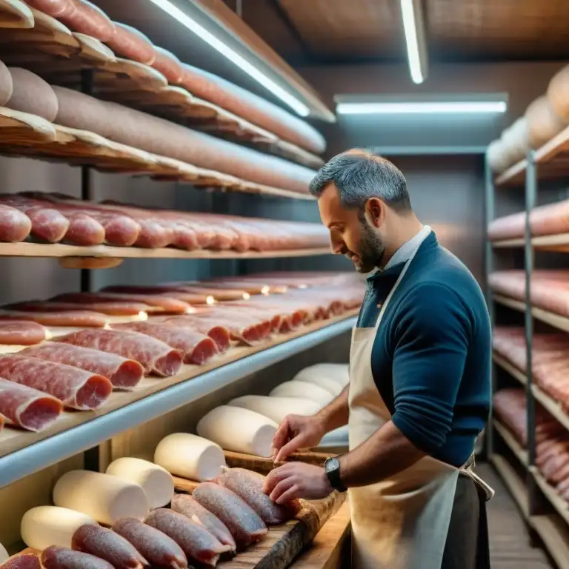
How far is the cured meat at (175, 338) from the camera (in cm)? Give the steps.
Edge pixels: (114, 325), (218, 351)
Real span: about 34.2 cm
Span in pixels = sqrt((218 - 114)^2 + (351 - 325)^2) = 107 px
Focal length: about 760 px
Depth = focal length * real span / span in pixels = 760 * 34.2 / 107 = 242.9 cm
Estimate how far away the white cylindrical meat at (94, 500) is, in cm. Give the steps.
Edge pixels: (55, 483), (148, 512)
Real span: about 29.0 cm
Span in pixels = sqrt((148 - 55)^2 + (512 - 483)^2) = 97 px
Depth = focal length * real span / span in pixels = 760 * 29.0 / 97 = 227.2 cm
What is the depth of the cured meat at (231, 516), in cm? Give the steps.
Edge pixels: (204, 482), (257, 541)
Real span: about 22.7 cm
Span in pixels = sqrt((257 - 204)^2 + (541 - 482)^2) = 79 px
Depth = focal length * real span / span in pixels = 760 * 22.7 / 79 = 218.4 cm
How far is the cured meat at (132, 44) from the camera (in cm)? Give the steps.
Edge pixels: (108, 41), (155, 60)
Real span: about 17.0 cm
Span in pixels = sqrt((155 - 108)^2 + (60 - 41)^2) = 51 px
Depth = focal length * real span / span in pixels = 760 * 17.0 / 51 = 253.3 cm
